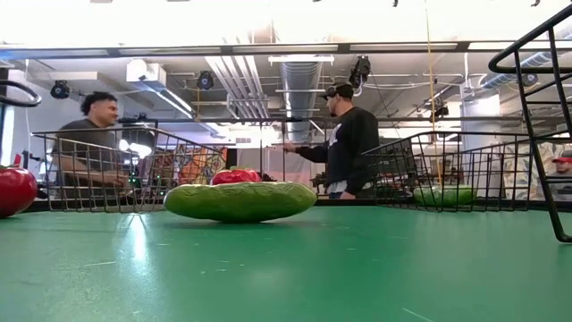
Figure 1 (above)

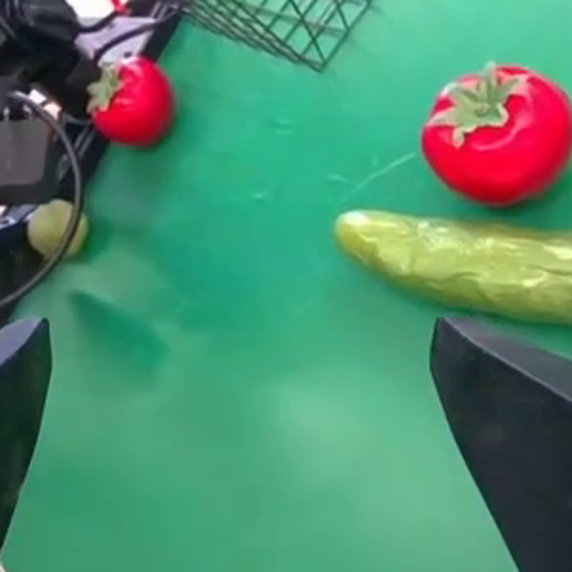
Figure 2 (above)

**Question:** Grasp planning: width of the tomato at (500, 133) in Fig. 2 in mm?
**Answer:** 67 mm

